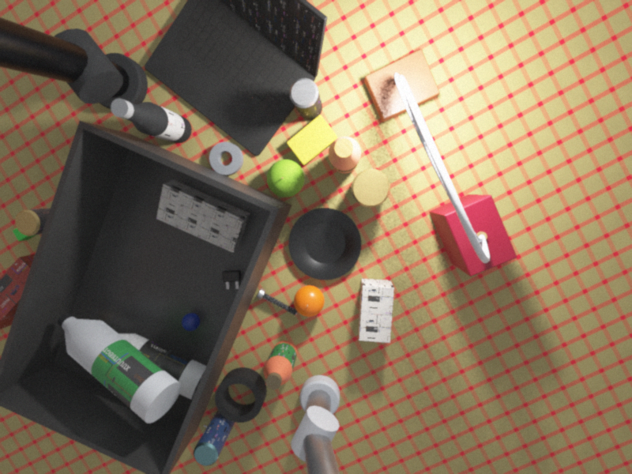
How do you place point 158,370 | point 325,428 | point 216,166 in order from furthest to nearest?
point 216,166 → point 158,370 → point 325,428

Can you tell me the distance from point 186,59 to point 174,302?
54.2 centimetres

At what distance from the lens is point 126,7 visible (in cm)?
85.9

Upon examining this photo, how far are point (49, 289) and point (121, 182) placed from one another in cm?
27.2

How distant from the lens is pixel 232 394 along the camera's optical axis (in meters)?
0.943

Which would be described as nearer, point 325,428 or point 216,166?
point 325,428

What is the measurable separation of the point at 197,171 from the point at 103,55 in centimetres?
28.0

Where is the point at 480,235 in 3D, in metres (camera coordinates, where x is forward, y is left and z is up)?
(0.711, -0.297, 0.004)

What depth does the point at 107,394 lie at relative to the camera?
939 millimetres

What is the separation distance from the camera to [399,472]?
3.059ft

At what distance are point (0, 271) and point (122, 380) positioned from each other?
47.9 cm

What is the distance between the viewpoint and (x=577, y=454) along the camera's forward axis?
0.894 m

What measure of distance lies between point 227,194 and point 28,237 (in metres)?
0.482

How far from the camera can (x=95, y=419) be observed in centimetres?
85.6

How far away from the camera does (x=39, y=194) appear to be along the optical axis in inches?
36.36

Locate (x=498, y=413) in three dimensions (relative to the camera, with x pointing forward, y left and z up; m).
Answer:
(0.897, -0.416, -0.401)

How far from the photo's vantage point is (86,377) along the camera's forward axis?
3.164 ft

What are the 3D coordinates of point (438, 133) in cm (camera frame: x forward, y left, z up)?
(83.8, -26.1, 21.9)

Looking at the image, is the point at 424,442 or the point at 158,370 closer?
the point at 158,370

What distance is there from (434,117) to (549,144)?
24.3 centimetres

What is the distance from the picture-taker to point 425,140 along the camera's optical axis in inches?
24.29

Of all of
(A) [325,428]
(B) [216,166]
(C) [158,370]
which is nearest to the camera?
(A) [325,428]
